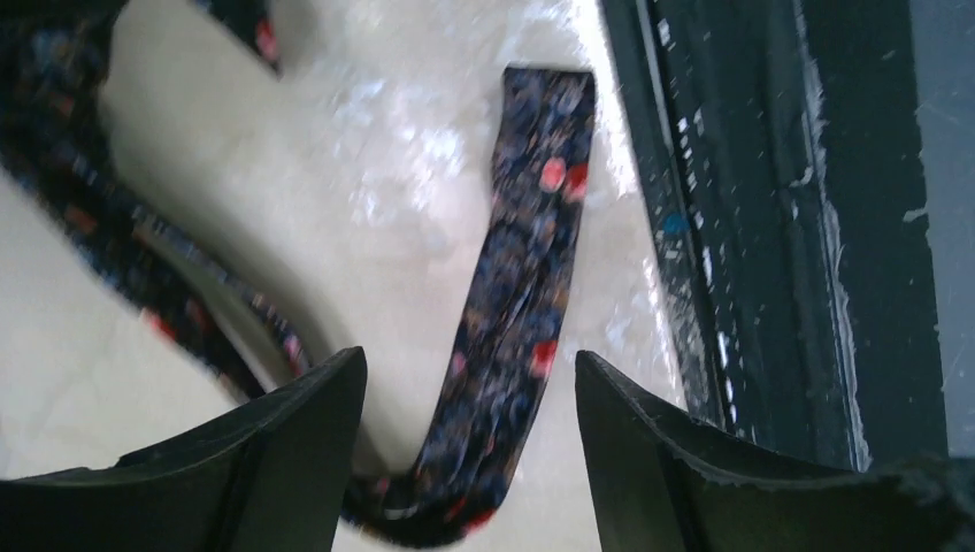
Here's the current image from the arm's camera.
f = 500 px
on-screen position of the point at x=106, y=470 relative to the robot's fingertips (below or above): below
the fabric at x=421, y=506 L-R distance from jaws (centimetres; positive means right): -3.0
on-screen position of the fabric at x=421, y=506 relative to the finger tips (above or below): below
